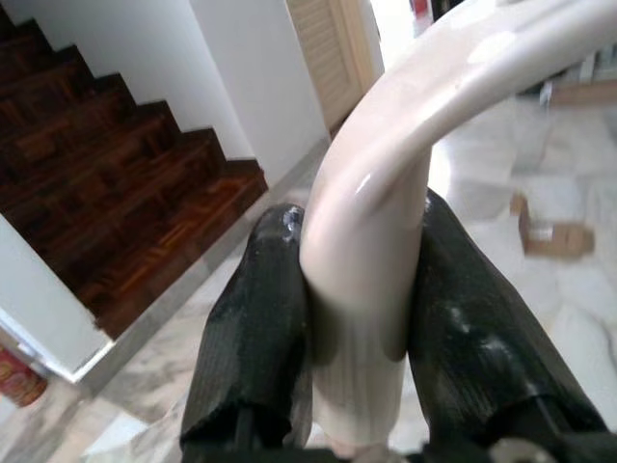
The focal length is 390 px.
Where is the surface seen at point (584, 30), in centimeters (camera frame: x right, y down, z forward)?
(5.1, -3.6, 7.2)

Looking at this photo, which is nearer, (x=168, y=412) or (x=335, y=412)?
(x=335, y=412)

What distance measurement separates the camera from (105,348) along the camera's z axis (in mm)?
1137

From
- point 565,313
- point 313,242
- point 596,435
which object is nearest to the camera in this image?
point 313,242

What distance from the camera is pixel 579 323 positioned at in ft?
2.823

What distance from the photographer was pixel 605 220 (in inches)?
41.28

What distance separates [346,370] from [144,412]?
114.1cm

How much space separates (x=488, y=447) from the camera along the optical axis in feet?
0.289

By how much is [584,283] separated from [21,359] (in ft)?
5.216

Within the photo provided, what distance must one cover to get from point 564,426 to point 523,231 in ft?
3.478

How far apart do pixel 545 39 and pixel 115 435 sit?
1.211m

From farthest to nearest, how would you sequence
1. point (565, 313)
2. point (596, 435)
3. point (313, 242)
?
point (565, 313) > point (596, 435) > point (313, 242)

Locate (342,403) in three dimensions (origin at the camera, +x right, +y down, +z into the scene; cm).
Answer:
(0.7, 3.9, 8.6)

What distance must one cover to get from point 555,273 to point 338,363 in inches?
42.47

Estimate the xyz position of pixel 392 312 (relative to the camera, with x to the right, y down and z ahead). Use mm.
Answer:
(15, 15, 68)

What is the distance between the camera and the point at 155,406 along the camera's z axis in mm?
1022

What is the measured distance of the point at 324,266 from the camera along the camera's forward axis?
6.3 centimetres

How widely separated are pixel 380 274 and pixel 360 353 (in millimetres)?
20

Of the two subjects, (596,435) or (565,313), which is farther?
(565,313)

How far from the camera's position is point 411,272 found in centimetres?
6.5

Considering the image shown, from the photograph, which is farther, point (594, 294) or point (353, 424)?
point (594, 294)

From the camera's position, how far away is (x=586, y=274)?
0.939 meters

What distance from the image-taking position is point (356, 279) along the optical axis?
62mm
